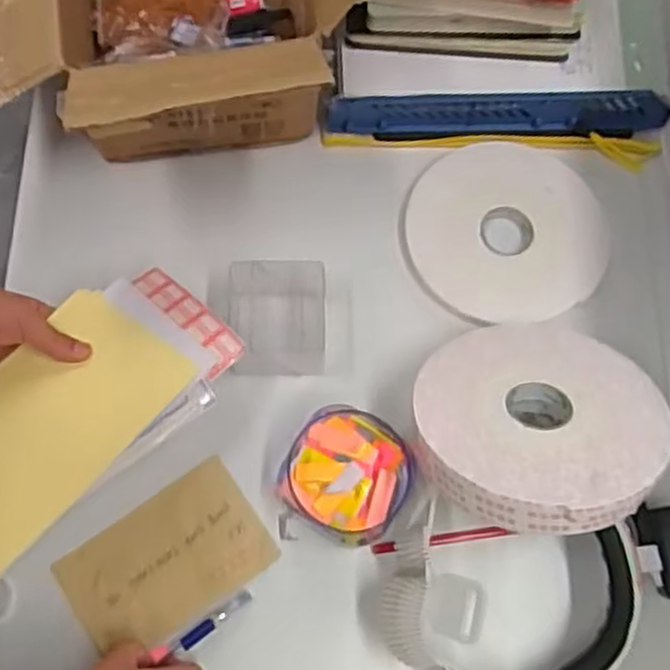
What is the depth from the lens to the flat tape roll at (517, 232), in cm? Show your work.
Edges: (401, 232), (609, 232)
Actual span across the view ≈ 19.0 cm
Span in pixels = 609 - 401 = 208 px
Focal length ≈ 780 px
Distance = focal length × actual span / span in pixels = 780 × 19.0 / 208 = 71.2 cm
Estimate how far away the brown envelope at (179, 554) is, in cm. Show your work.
Edges: (80, 624), (252, 506)
Actual span across the view ≈ 17.1 cm
Span in pixels = √((252 - 80)² + (624 - 506)²) = 209 px
Distance = focal length × actual span / span in pixels = 780 × 17.1 / 209 = 63.8 cm
